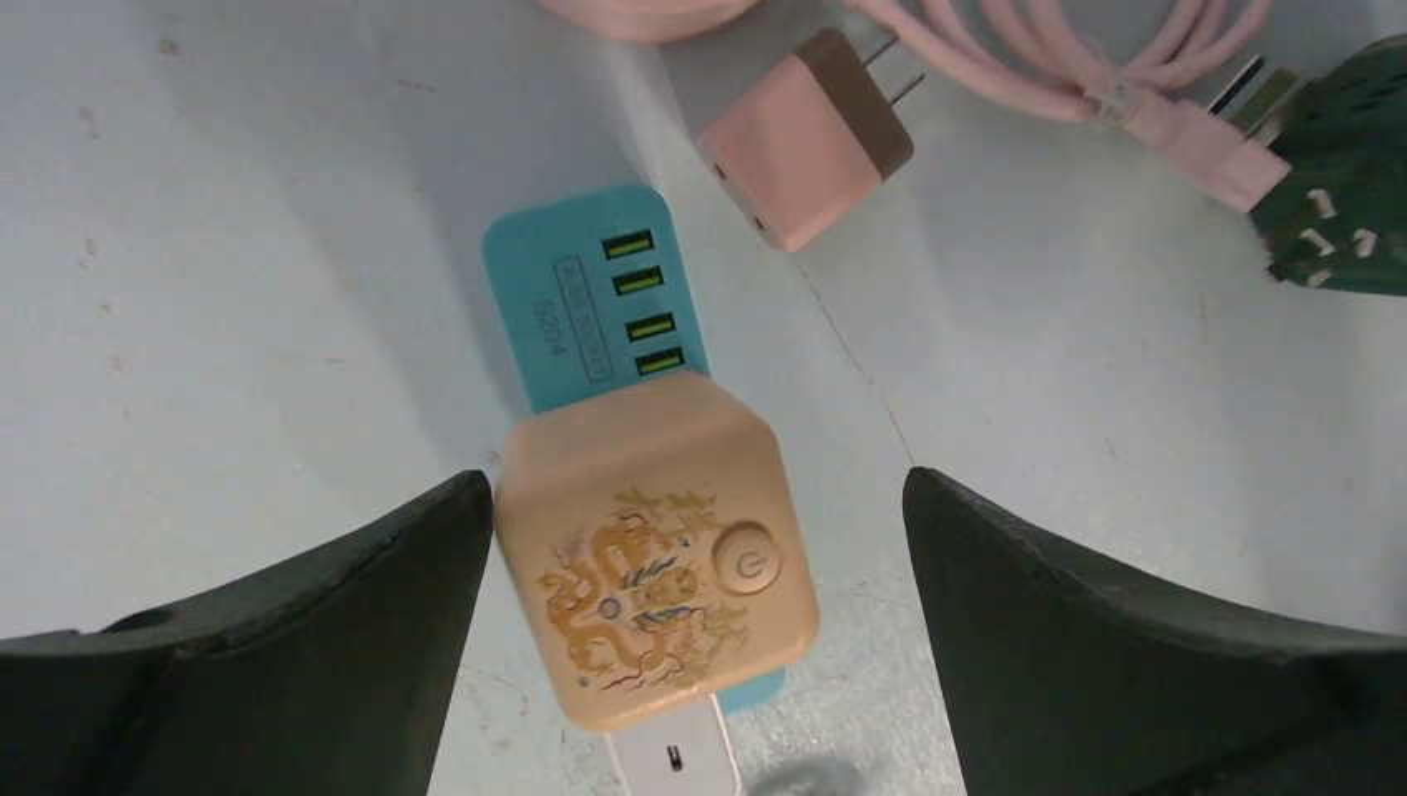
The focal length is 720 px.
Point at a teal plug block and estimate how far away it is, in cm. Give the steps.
Pixel: (583, 264)
Endpoints: (504, 320), (684, 275)
Span in pixels = sqrt((684 - 504)^2 + (320 - 275)^2) = 186 px
Actual span: about 4.7 cm
Depth = focal length * actual span / span in pixels = 720 * 4.7 / 186 = 18.2 cm
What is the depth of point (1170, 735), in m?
0.065
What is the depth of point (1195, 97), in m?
0.208
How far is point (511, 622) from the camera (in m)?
0.233
